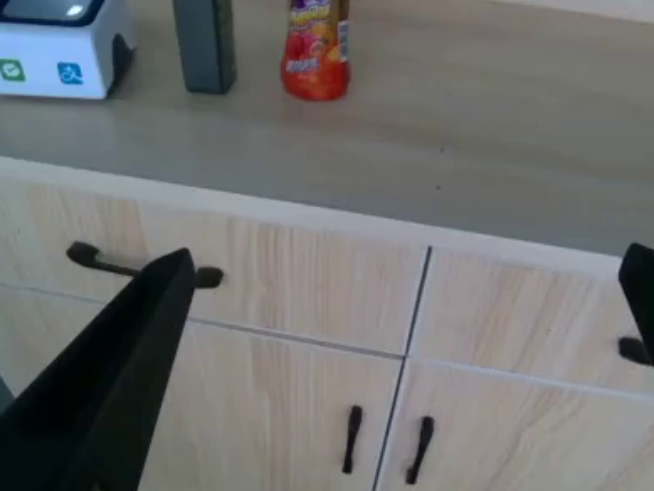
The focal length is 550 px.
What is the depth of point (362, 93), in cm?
51.0
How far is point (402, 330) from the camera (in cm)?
45.6
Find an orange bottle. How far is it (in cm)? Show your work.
Position in the image: (315, 44)
Edges: (286, 42), (347, 43)
Apparent span = √((347 - 286)² + (43 - 42)²) = 61 px
Actual span ≈ 5.1 cm
Depth = focal length × actual span / apparent span = 550 × 5.1 / 61 = 46.0 cm
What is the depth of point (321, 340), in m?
0.48
